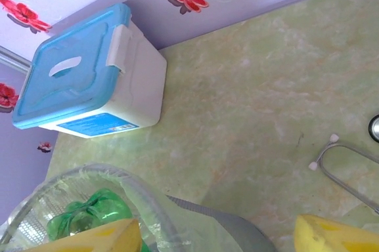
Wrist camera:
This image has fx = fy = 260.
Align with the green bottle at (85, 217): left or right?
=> Left.
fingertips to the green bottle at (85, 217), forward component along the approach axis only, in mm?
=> Approximately 84 mm.
